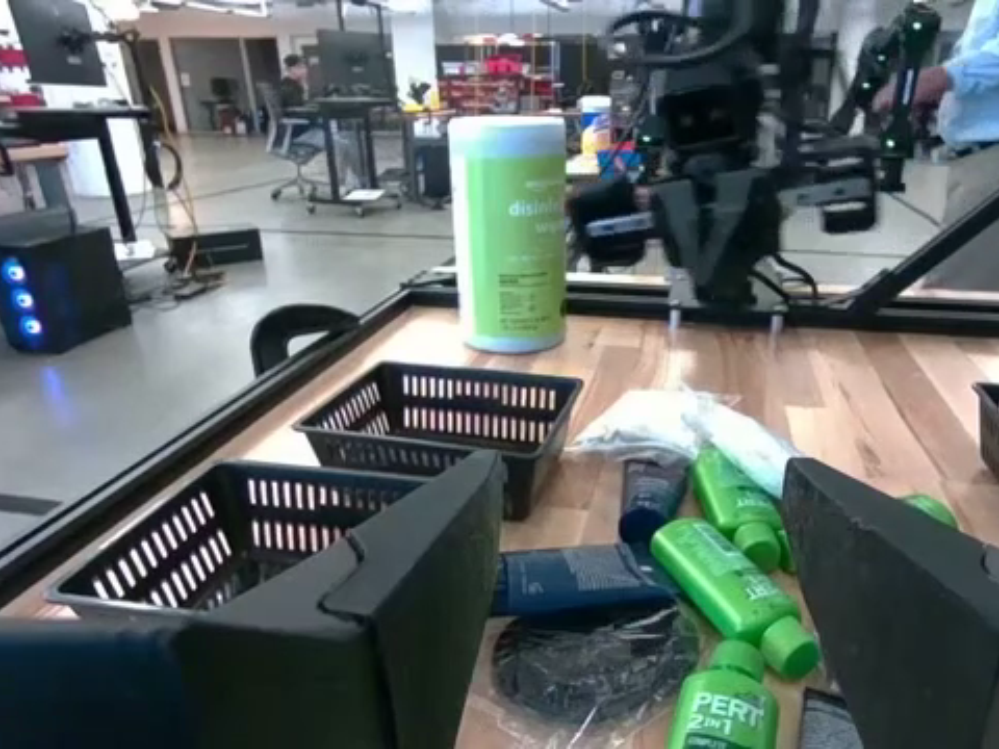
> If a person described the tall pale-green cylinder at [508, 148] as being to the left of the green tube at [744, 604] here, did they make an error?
no
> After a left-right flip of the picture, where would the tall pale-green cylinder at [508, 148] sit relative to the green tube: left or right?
right
